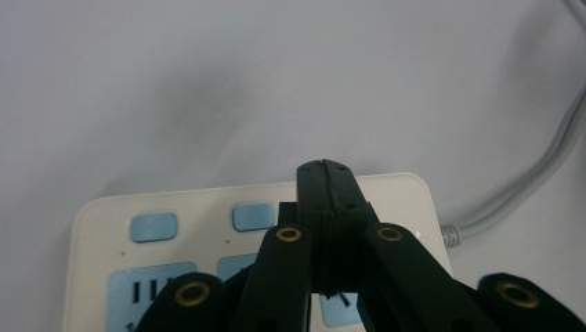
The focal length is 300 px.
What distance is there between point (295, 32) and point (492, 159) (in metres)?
0.165

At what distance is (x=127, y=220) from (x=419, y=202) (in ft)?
0.455

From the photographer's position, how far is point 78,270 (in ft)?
0.398

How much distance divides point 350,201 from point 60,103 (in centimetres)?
18.0

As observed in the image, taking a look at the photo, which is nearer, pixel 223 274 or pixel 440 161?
pixel 223 274

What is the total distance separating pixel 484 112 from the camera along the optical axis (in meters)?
0.218

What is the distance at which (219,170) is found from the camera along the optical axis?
17.3 cm

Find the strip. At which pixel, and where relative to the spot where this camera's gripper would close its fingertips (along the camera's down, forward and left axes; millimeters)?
[137,208], offset (11, 18, 78)

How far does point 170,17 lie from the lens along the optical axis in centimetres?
20.2

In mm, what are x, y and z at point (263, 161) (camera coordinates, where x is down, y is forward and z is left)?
(-3, 179, 18)

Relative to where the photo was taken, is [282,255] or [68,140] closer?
[282,255]

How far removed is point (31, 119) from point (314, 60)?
173 mm

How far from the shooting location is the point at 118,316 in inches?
4.64

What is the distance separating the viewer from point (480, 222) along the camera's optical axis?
0.179 m

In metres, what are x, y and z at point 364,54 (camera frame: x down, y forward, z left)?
(-0.081, 0.218, -0.052)

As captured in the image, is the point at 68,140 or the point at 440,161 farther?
the point at 440,161

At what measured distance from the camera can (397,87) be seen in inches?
8.39

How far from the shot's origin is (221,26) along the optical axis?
0.206m
